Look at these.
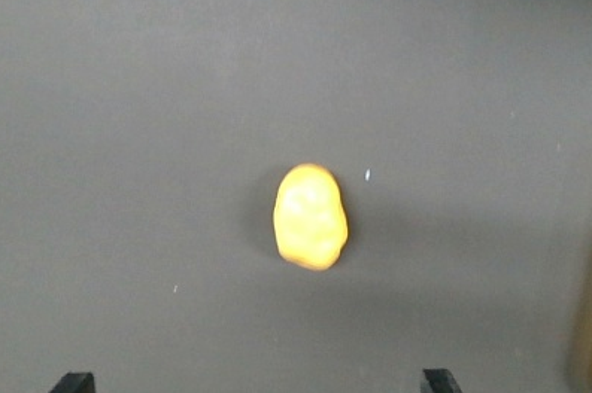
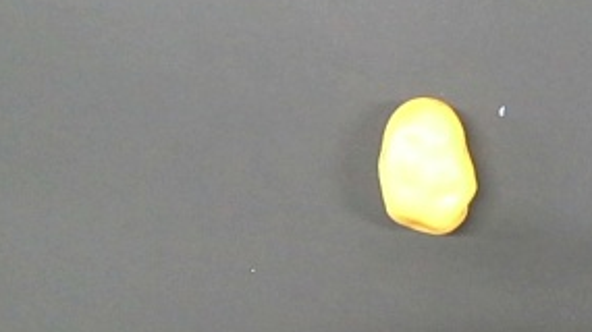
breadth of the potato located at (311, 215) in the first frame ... 2.6 inches
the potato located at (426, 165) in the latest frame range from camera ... 21.2 inches
